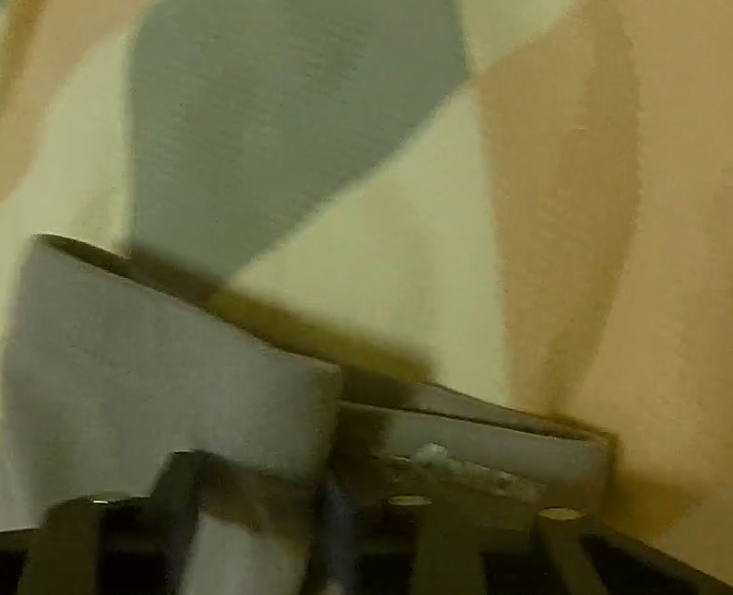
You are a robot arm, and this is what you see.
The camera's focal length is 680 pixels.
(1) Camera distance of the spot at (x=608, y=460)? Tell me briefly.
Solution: About 142 mm from the camera.
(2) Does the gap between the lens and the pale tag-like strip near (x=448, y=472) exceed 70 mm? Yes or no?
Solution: Yes
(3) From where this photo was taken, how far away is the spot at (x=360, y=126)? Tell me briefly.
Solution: 185 mm or so.
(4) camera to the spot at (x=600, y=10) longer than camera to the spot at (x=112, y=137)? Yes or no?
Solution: No
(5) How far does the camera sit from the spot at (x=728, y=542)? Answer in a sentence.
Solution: It's roughly 123 mm from the lens.
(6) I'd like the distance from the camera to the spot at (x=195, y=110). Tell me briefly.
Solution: Approximately 210 mm.
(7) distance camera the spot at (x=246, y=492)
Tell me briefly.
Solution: Looks like 137 mm.
